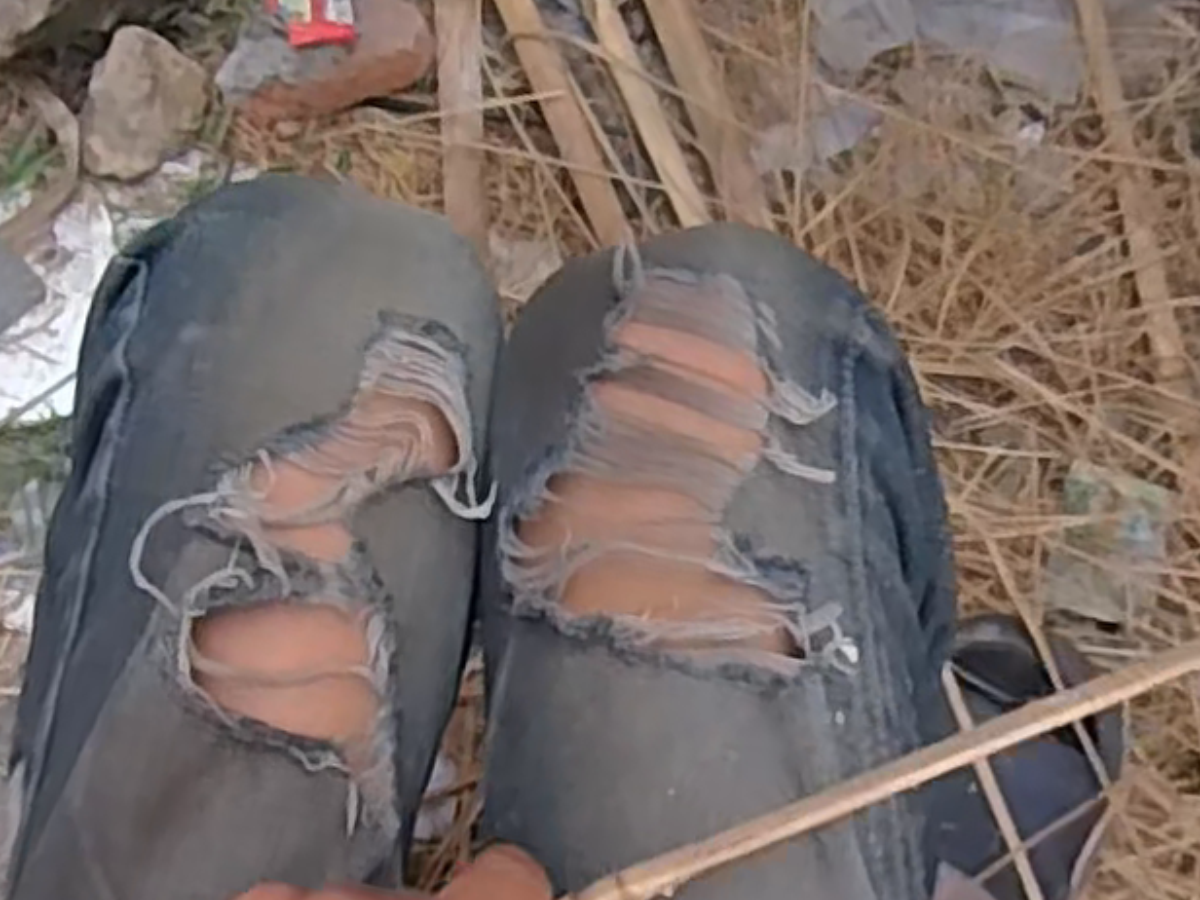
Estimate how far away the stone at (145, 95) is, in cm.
86.4
